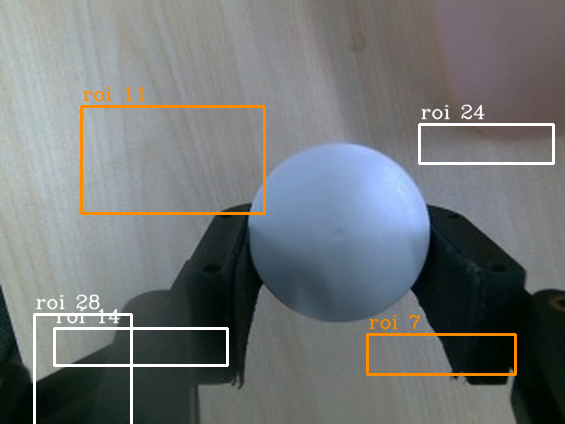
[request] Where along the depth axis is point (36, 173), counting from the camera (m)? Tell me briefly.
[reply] Point (36, 173) sits 0.155 meters from the camera.
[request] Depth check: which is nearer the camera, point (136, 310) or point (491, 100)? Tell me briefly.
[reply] Of point (491, 100) and point (136, 310), the one nearer the lens is point (136, 310).
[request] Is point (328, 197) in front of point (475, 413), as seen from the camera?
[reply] yep
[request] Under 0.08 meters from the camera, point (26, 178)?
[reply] nope
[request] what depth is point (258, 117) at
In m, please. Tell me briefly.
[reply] The range from the camera to point (258, 117) is 0.144 meters.
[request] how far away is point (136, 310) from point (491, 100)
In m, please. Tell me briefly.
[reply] The Euclidean distance from point (491, 100) to point (136, 310) measures 0.119 meters.
